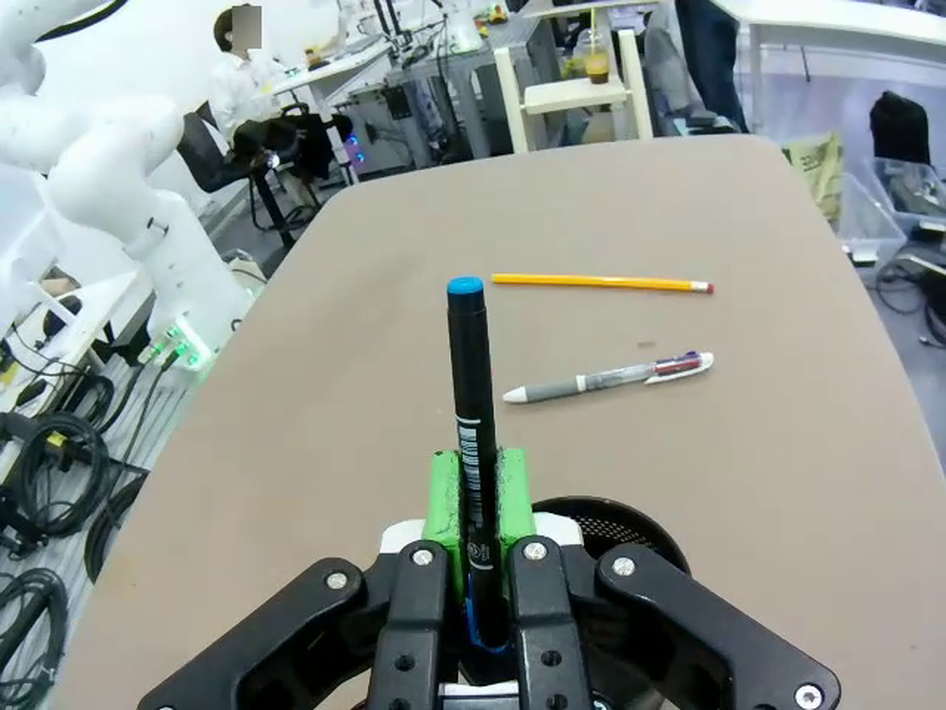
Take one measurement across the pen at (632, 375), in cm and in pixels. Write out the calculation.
True size ≈ 14.2 cm
Opposite edges: (506, 401), (712, 359)
Size in pixels = √((712 − 506)² + (401 − 359)²) = 210 px
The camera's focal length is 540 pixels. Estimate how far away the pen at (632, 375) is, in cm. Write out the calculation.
Distance from the camera = focal length × true size ÷ size in pixels = 540 × 14.2 ÷ 210 = 36.5 cm
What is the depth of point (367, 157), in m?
2.640
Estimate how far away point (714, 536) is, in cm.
25.5
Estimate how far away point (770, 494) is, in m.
0.261
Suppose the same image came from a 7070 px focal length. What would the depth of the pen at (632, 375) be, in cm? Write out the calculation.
Distance from the camera = focal length × true size ÷ size in pixels = 7070 × 14.2 ÷ 210 = 478.1 cm
